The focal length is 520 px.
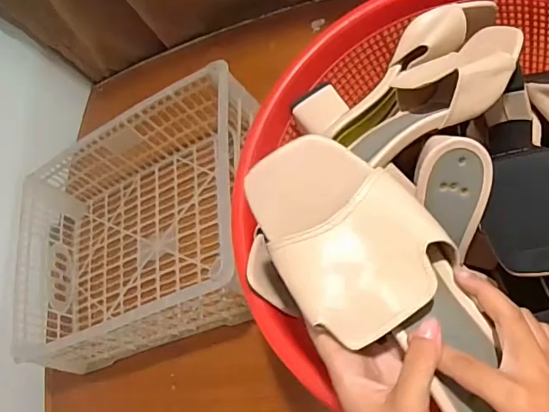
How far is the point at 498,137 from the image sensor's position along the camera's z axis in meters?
0.481

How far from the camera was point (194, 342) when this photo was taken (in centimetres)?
71.2

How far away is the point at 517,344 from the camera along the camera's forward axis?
0.258 m

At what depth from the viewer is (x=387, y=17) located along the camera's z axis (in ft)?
1.694

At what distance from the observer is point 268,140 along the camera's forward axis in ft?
1.655

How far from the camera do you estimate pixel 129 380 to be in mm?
746

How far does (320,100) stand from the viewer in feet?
1.611

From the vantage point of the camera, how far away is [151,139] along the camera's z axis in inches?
31.51

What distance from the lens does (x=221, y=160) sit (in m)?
0.619
